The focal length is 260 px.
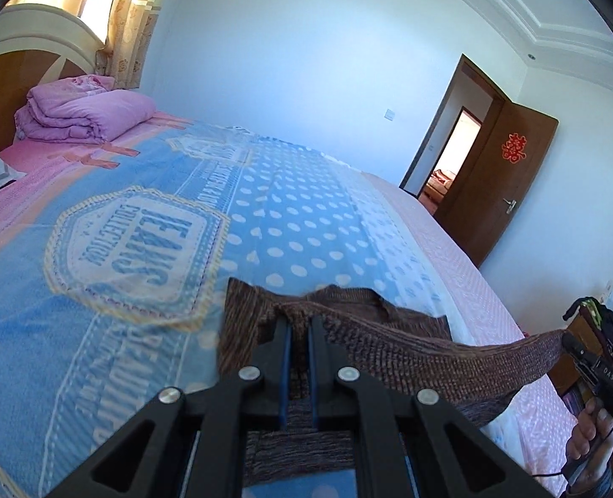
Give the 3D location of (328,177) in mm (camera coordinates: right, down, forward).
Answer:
(93, -298, 1041)

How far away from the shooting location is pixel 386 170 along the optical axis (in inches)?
93.36

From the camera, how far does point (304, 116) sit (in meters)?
2.00

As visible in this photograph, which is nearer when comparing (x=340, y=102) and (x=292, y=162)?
(x=292, y=162)

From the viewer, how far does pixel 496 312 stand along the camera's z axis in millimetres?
661

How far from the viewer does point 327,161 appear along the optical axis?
1298 mm

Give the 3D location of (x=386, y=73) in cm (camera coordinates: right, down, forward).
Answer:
(71.0, -154.8, 181.0)

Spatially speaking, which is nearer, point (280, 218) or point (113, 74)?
point (280, 218)

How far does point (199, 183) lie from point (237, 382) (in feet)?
1.97

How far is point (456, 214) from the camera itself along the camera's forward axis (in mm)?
2591

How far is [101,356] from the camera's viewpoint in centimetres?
19.5

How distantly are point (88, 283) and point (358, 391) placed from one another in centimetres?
35.8

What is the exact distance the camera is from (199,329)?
286mm

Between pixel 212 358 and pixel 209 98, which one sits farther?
pixel 209 98

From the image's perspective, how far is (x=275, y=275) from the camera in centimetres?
43.1

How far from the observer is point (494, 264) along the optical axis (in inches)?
82.82

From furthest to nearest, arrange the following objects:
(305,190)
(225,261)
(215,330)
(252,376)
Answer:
(305,190)
(225,261)
(215,330)
(252,376)

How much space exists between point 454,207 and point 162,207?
3.01m

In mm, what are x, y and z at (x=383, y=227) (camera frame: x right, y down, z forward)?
(244, -70, 796)

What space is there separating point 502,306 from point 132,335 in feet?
3.44

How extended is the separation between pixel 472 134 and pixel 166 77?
4.66 metres

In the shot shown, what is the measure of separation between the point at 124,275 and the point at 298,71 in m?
2.11

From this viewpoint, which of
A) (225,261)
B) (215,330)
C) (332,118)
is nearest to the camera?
(215,330)
